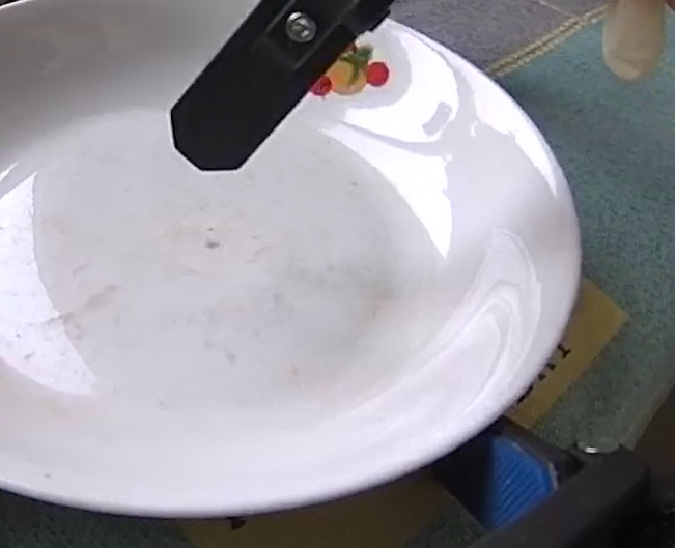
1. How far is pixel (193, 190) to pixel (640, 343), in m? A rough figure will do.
approximately 0.12 m
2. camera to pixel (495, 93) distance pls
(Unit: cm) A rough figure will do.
approximately 20 cm
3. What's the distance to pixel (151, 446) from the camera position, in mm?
approximately 134 mm
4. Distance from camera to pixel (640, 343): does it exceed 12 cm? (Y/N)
Y
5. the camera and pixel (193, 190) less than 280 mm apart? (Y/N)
Y
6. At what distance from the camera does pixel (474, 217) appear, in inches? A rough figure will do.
approximately 7 in
